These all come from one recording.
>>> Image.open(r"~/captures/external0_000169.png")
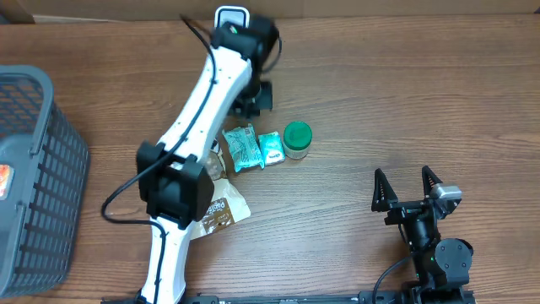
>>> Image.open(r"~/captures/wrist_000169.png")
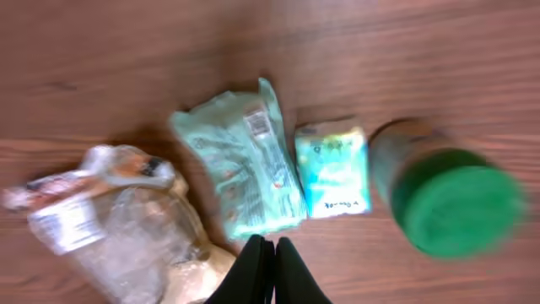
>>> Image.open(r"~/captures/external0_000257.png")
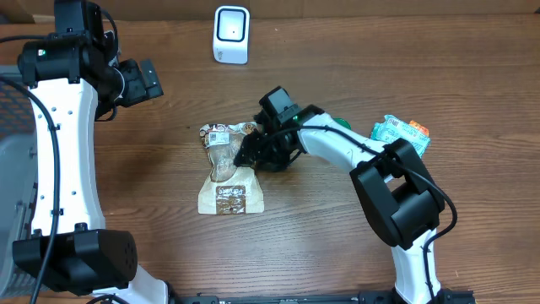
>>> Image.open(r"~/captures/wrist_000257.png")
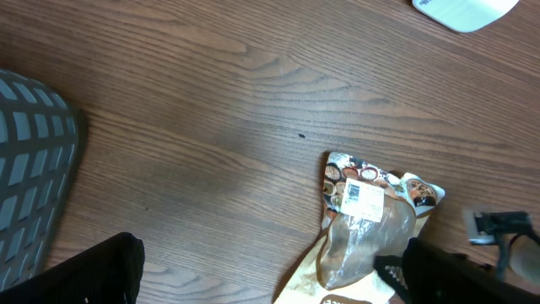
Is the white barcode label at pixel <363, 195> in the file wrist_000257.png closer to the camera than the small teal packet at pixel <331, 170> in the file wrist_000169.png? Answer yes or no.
no
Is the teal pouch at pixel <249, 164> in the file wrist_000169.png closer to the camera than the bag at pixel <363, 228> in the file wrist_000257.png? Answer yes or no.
yes
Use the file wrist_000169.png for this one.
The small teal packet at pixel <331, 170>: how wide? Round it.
5 centimetres
